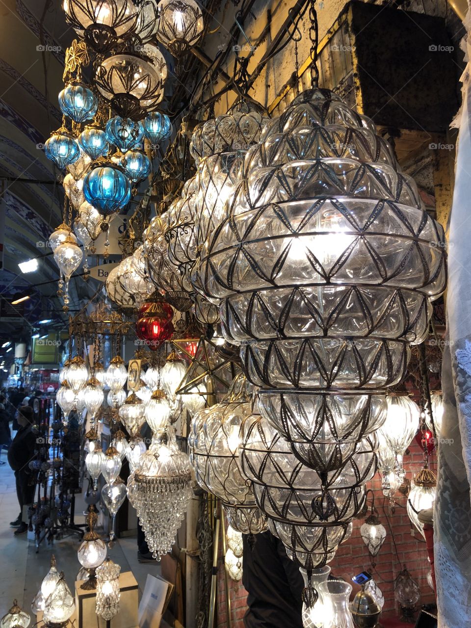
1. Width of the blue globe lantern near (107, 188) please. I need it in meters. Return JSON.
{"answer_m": 0.17}
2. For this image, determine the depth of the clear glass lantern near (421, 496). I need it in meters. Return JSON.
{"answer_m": 1.91}
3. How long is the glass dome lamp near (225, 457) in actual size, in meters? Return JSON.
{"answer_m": 0.43}
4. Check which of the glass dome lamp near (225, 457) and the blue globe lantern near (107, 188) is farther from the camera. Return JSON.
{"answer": "blue globe lantern"}
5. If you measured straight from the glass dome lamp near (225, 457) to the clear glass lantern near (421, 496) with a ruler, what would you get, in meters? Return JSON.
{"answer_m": 0.67}
